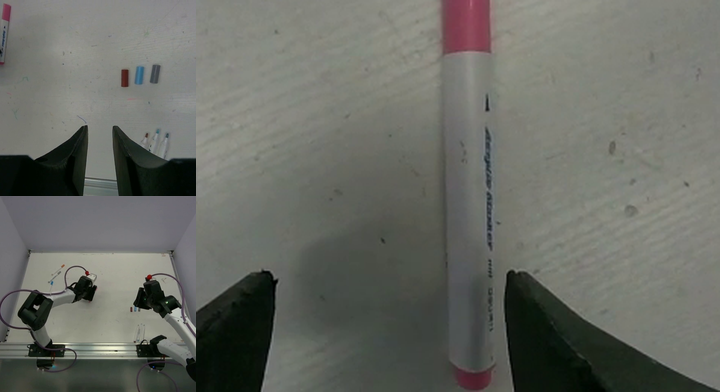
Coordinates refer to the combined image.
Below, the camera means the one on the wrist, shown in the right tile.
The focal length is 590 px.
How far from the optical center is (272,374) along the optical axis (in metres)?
0.170

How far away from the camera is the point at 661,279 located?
6.84 inches

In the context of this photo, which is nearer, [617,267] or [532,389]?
[532,389]

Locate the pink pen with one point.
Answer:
(468, 193)

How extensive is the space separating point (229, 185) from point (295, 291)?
0.035m

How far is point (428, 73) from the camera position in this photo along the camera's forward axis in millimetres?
161

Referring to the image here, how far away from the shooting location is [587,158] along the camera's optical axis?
0.167 metres

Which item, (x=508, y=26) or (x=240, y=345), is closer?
(x=240, y=345)

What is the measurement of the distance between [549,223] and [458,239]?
0.027m

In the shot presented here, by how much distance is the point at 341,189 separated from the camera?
0.164 m

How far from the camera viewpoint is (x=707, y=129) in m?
0.168

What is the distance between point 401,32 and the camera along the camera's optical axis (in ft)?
0.520

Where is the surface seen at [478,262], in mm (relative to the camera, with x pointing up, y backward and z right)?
(-18, -164, 6)

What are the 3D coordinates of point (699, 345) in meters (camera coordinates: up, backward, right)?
(-0.044, -0.178, 0.071)

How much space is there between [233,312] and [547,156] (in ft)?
0.310

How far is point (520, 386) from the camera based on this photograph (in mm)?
124
